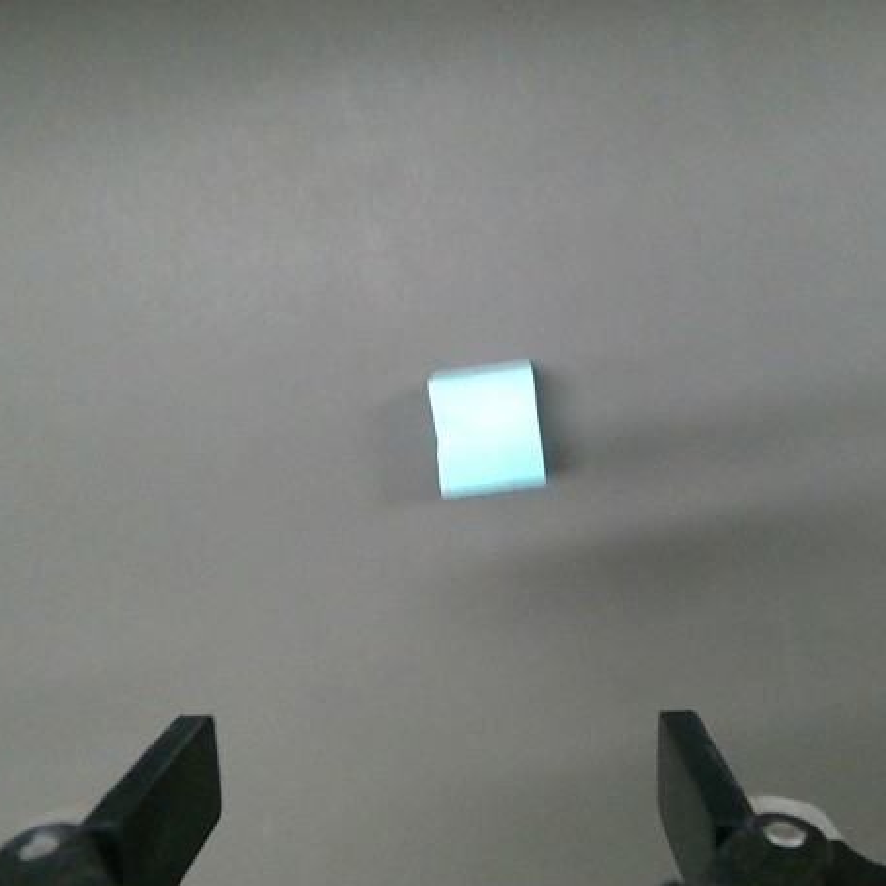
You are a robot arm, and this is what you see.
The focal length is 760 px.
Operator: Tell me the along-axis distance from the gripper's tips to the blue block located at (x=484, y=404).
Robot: About 25 cm, forward only.
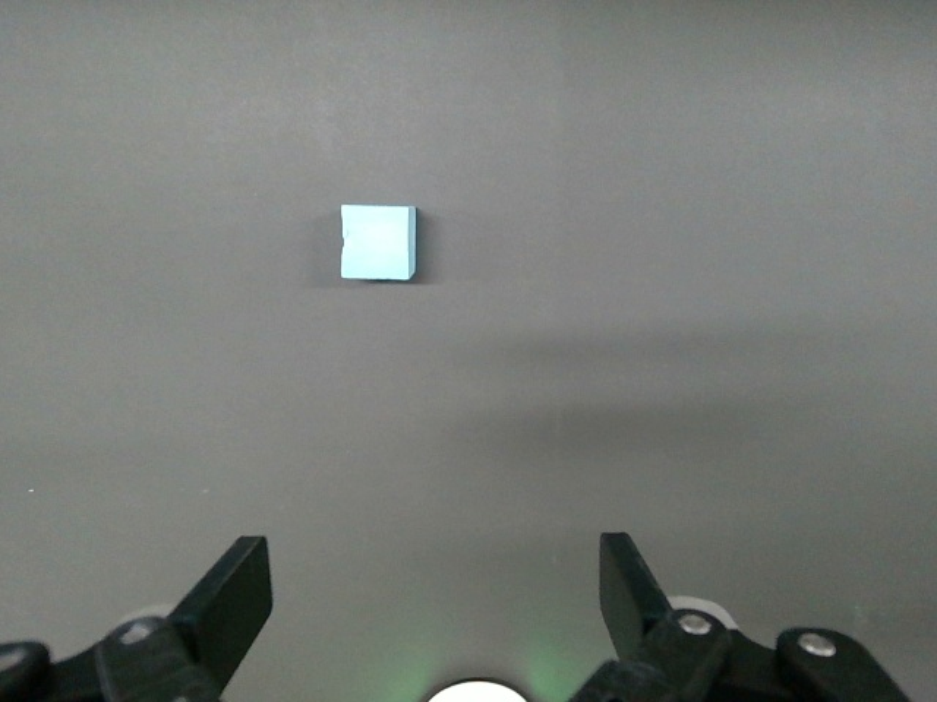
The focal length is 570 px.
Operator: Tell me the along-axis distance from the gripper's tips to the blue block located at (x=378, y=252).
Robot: About 33 cm, forward only.
